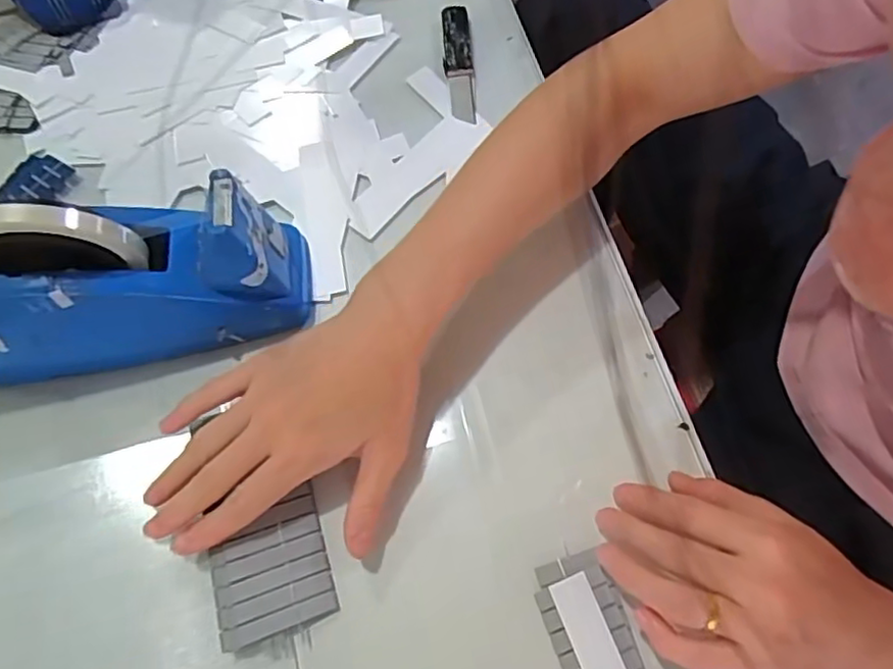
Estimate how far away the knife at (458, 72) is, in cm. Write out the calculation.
Opposite edges: (453, 6), (463, 121)
Physical span across the line of sight ~ 9.3 cm
Span in the image = sqrt((463 - 453)**2 + (121 - 6)**2) = 115 px
Focal length ~ 640 px
Distance from the camera = focal length * physical span / span in the image = 640 * 9.3 / 115 = 51.8 cm
